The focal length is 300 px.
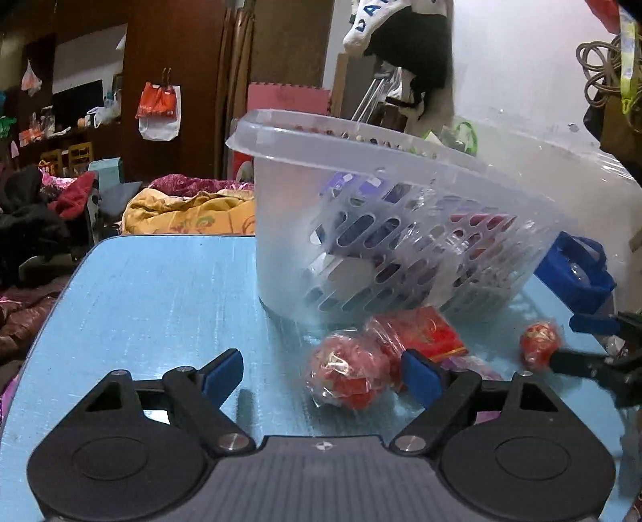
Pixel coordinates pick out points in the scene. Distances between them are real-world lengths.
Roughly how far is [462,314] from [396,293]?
7.9cm

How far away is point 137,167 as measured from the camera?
1.86 metres

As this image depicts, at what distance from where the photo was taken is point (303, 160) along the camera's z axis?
0.436ft

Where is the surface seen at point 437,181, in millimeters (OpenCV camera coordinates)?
(61, -55, 143)

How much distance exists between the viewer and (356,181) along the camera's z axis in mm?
146

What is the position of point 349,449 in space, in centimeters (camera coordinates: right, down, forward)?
(0.6, 3.7, 6.0)

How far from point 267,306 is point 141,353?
0.324ft

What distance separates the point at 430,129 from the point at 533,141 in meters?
0.60

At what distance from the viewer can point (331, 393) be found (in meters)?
0.13

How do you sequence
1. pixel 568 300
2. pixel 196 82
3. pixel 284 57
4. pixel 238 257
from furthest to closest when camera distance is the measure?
1. pixel 284 57
2. pixel 196 82
3. pixel 568 300
4. pixel 238 257

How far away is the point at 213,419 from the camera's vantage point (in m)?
0.07

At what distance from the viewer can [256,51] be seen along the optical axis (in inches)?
76.45

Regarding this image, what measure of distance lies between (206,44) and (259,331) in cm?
229.8

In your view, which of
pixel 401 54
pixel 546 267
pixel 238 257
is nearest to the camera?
pixel 238 257

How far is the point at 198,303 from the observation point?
0.21 m

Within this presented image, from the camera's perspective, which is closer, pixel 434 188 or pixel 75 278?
pixel 434 188

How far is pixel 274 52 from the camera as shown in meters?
1.99

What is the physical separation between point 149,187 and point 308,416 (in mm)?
1219

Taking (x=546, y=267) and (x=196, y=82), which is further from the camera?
(x=196, y=82)

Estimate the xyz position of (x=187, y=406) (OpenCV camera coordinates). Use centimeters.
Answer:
(-3.8, 3.4, 7.3)

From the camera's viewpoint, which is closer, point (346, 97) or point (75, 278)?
point (75, 278)

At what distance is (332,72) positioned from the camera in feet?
7.36

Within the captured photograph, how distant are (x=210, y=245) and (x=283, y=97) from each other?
8.210 feet
